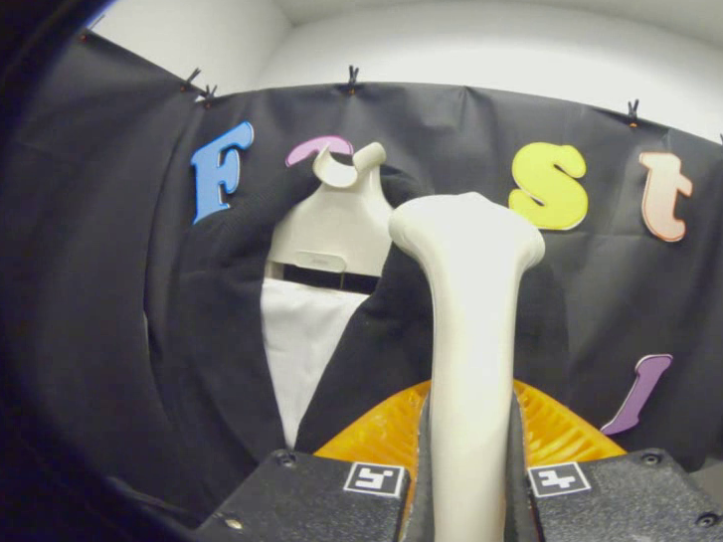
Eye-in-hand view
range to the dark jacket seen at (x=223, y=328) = 26 cm
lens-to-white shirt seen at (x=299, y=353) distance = 26 cm
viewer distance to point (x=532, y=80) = 71 cm
